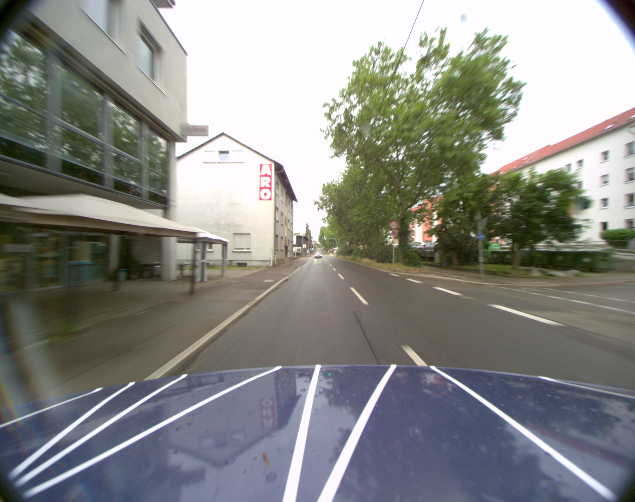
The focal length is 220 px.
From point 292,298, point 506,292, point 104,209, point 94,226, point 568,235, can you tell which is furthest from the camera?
point 568,235

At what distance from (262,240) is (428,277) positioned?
49.7 feet

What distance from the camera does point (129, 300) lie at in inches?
275

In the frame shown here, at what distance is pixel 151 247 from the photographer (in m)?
12.0

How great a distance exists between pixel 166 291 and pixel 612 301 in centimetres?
1611

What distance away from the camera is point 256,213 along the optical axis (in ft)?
71.9

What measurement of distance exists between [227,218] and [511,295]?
21781 millimetres

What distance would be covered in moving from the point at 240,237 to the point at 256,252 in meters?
2.19

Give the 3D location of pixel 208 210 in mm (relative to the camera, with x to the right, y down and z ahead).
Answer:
(-10833, -4222, 21938)

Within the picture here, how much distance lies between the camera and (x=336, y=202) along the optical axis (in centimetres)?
3530

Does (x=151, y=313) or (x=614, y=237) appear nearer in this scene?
(x=151, y=313)

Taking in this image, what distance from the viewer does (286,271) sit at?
1874cm

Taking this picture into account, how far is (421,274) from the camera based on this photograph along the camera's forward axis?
14133 millimetres

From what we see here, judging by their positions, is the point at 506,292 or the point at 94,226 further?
the point at 506,292

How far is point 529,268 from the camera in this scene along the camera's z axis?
17.4 meters

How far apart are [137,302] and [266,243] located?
604 inches

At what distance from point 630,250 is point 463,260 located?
12910mm

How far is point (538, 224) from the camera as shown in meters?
12.2

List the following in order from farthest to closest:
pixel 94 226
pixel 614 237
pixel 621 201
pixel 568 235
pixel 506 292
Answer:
pixel 621 201 > pixel 614 237 > pixel 568 235 > pixel 506 292 > pixel 94 226

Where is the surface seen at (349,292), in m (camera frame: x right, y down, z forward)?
(1.23, 1.55, 8.99)

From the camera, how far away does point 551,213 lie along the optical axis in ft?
42.5

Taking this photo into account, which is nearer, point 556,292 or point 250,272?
point 556,292

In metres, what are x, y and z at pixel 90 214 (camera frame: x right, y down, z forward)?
(-4.77, -0.82, 4.65)
